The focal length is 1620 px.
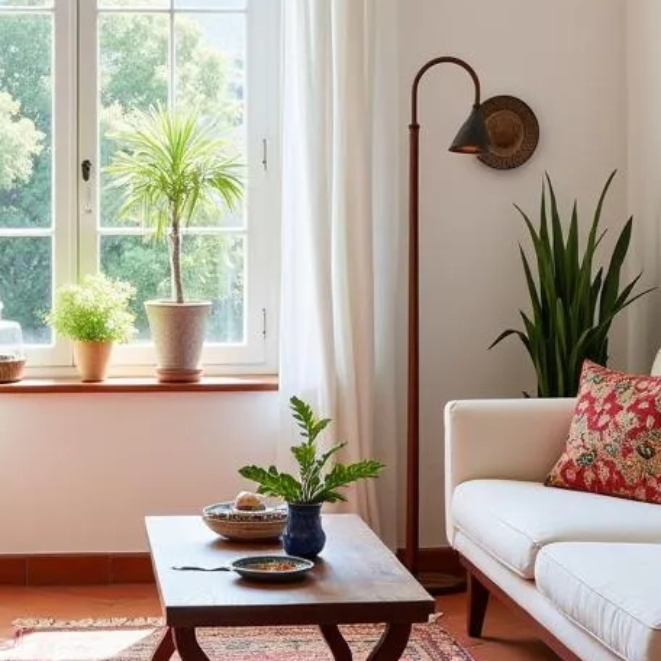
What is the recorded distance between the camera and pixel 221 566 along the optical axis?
12.0 ft

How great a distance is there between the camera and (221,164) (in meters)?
5.55

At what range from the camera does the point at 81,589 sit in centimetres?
528

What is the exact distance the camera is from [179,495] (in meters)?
5.36

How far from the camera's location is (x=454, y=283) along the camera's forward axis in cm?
542

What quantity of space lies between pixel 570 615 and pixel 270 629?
1.40m

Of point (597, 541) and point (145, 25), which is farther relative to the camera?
point (145, 25)

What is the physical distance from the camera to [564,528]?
3.90m

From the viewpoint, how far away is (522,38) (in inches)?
213

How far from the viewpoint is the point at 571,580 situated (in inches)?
141

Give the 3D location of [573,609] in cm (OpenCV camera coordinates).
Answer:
(52, 60, 356)

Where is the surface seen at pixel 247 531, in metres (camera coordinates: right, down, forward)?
(-0.20, 0.47, 3.86)

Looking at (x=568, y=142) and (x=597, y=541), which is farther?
(x=568, y=142)

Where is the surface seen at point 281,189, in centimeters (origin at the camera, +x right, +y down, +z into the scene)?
(-16, -48, 541)

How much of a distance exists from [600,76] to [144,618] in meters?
2.34

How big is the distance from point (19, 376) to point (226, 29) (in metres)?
1.41

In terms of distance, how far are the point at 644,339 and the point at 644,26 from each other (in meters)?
1.04

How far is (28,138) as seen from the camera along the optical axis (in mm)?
5575

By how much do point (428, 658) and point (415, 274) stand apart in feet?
4.06

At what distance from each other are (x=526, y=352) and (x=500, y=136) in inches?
28.7
